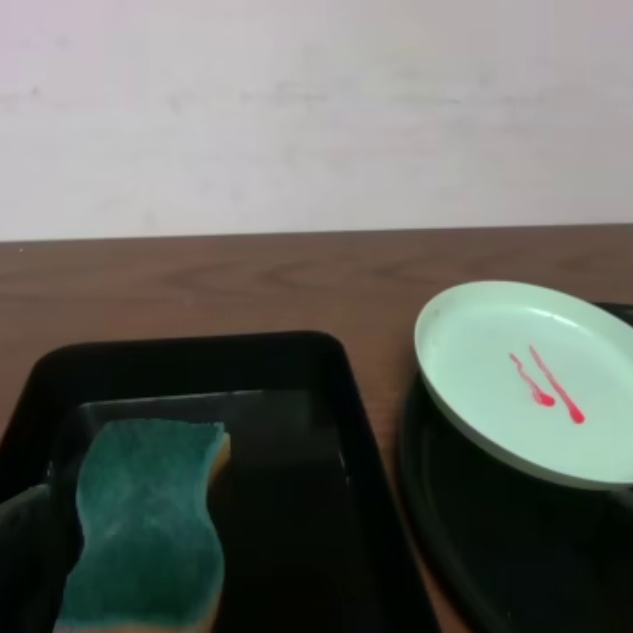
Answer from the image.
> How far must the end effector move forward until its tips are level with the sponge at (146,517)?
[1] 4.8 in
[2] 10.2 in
[1]
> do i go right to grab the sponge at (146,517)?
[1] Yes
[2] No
[2]
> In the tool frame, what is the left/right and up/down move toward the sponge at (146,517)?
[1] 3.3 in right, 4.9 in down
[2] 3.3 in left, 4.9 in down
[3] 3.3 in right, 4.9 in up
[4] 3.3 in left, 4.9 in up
[2]
